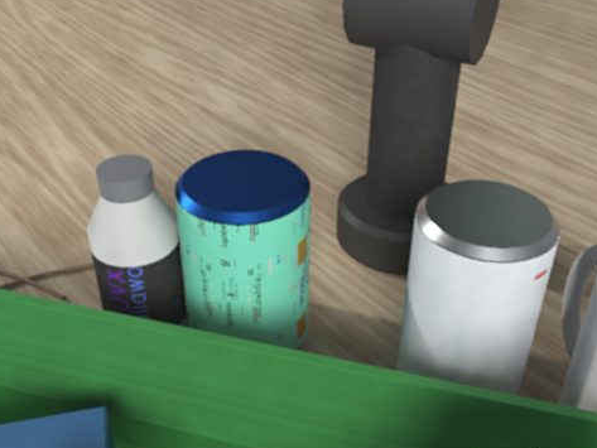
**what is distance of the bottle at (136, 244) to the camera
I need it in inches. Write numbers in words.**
fifteen inches

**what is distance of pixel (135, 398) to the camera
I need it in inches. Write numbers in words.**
fifteen inches

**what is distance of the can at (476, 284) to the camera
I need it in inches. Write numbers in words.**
thirteen inches

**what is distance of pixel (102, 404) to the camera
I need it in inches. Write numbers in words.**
fifteen inches

